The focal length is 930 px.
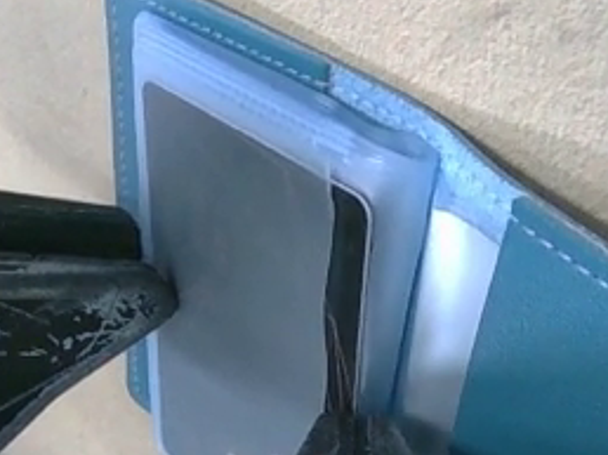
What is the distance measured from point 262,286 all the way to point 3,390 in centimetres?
5.1

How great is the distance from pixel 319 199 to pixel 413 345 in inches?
1.03

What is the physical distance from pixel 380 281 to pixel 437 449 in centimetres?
2.9

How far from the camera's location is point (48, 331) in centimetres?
16.4

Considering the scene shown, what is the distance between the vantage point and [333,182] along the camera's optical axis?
13.4cm

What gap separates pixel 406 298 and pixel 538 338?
0.93 inches

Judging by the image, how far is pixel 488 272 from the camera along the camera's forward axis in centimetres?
12.4

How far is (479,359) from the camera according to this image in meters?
0.13

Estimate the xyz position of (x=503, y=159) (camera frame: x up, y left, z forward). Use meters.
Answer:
(0.009, -0.027, 0.124)

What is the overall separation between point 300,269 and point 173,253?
0.04m

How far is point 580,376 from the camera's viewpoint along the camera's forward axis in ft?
0.38

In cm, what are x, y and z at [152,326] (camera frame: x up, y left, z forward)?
(-1.9, 2.9, 17.9)

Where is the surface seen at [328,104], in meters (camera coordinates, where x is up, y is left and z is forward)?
(0.018, -0.004, 0.140)

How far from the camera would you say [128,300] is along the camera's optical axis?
6.76 inches

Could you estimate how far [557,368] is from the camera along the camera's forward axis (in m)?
0.12

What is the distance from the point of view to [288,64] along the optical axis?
14.8 centimetres

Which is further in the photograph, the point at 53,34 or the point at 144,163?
the point at 53,34

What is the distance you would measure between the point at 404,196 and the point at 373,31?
25mm

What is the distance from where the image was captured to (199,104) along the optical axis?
0.16m
